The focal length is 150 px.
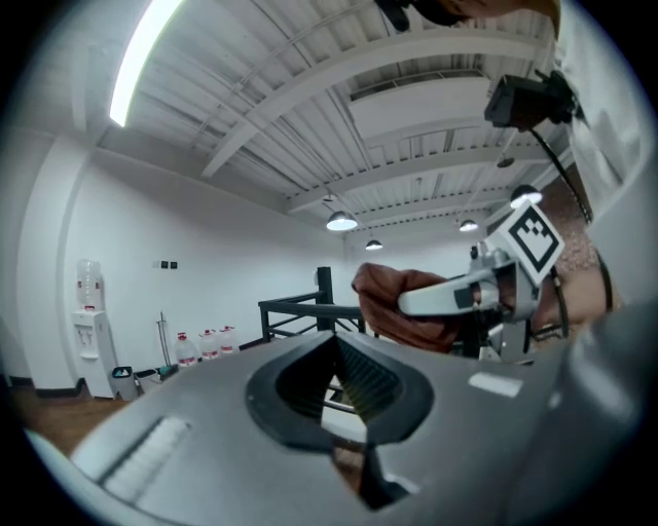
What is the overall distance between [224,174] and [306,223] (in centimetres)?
220.7

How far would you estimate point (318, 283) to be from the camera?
2.065 m

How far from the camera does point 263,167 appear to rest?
2.060 metres

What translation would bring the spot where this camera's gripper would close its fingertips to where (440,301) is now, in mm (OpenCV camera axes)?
(98, -12, 20)

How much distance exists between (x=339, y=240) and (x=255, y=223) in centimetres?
347.9

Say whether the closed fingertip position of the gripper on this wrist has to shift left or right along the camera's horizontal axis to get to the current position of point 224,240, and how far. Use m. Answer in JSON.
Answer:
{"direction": "left", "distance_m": 1.565}

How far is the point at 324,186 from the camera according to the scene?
2.722 metres

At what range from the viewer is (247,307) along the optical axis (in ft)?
7.328

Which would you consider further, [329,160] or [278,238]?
[278,238]

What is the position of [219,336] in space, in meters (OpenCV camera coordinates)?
(-1.464, 1.027, 1.659)

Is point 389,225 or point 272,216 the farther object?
point 389,225

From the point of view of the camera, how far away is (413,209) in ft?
12.206

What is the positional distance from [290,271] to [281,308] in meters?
2.232

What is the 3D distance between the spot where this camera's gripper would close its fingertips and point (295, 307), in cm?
94.3

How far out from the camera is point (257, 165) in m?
2.040

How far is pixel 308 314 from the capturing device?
934mm

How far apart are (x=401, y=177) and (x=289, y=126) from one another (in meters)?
1.736

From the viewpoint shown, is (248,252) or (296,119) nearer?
(296,119)

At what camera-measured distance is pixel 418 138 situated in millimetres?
1622

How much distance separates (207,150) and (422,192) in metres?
4.214

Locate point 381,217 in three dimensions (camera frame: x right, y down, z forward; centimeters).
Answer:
(141.7, -115.3, 412.3)

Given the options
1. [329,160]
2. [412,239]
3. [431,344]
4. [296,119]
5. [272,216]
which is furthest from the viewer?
[412,239]

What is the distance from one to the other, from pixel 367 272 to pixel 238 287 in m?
2.485

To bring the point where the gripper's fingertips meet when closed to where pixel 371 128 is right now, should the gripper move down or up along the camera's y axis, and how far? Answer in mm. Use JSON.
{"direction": "up", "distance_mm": 1393}

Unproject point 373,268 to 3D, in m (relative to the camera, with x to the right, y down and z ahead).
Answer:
(0.050, 0.012, 0.176)

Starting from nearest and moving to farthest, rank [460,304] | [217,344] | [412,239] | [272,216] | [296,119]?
[460,304]
[296,119]
[217,344]
[272,216]
[412,239]

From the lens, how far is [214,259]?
6.091 ft
